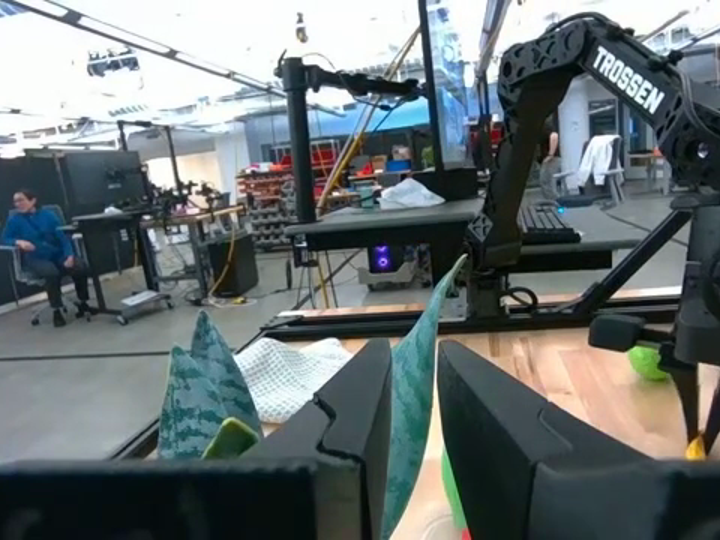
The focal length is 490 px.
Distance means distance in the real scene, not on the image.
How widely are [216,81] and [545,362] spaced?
4819 millimetres

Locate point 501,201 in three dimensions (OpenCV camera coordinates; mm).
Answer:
(192, -92, 653)

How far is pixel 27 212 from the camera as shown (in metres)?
3.735

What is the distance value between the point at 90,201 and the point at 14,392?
5.996 ft

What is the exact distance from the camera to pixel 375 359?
0.092 m

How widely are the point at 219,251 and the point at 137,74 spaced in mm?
2121

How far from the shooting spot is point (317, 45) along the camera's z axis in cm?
443.8

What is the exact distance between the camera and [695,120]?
14.04 inches

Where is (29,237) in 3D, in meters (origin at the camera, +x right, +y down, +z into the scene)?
(-2.518, -0.246, 3.723)

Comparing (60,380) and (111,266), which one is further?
(111,266)

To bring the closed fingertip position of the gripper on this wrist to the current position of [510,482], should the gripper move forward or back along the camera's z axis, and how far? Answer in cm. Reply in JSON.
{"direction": "back", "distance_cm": 4.5}

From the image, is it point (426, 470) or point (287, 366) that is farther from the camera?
point (287, 366)

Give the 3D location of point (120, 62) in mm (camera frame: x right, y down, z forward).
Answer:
(-2216, -1926, 4530)

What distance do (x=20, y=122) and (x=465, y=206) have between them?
4998 mm

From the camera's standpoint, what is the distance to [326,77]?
3.519ft

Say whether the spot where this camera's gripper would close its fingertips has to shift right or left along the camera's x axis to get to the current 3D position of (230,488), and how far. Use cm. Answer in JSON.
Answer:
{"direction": "left", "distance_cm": 2.2}

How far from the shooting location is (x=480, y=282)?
0.722m

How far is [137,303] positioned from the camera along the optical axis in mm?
3707

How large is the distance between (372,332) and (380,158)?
3767 millimetres

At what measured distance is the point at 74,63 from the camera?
4496mm

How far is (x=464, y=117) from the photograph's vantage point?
1275mm

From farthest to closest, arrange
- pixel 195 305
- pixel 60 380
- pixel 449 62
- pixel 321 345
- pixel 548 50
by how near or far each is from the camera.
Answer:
pixel 195 305, pixel 60 380, pixel 449 62, pixel 321 345, pixel 548 50

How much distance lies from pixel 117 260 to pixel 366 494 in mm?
4360

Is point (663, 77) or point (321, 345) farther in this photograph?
point (321, 345)

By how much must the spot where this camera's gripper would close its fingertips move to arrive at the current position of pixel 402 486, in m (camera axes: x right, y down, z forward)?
(0.000, 0.043, 0.030)

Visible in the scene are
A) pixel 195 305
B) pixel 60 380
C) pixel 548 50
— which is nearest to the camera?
pixel 548 50

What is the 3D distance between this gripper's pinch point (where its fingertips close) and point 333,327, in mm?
648
